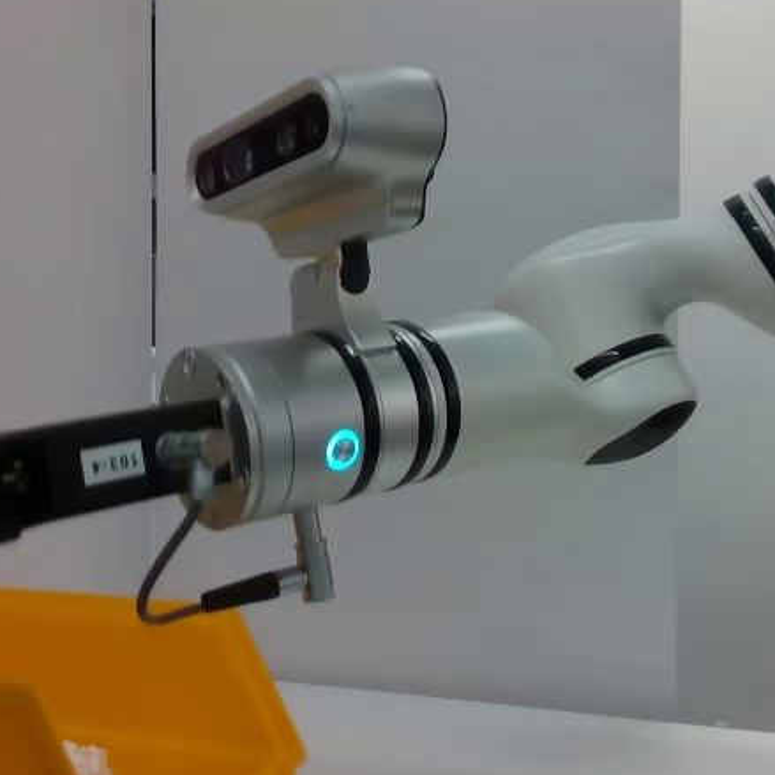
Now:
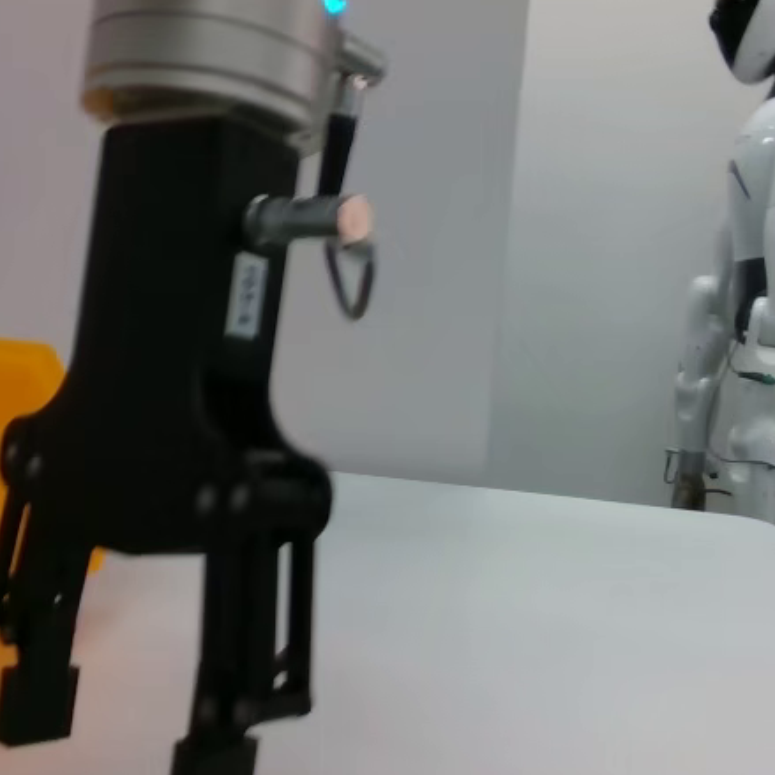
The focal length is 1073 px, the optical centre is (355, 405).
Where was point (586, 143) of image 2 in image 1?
[734, 329]
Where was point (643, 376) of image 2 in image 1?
out of view
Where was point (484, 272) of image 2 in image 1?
[655, 491]
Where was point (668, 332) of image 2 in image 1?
out of view
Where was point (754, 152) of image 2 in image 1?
out of view
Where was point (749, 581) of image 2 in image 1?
out of view
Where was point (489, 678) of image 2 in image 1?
out of view
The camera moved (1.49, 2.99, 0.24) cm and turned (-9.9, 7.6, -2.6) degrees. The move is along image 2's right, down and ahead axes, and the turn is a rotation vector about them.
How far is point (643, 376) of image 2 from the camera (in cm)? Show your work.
In image 1: out of view, so can't triangulate
Depth ≈ 246.6 cm
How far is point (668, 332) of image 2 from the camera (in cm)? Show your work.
In image 1: out of view, so can't triangulate
Depth ≈ 244.1 cm
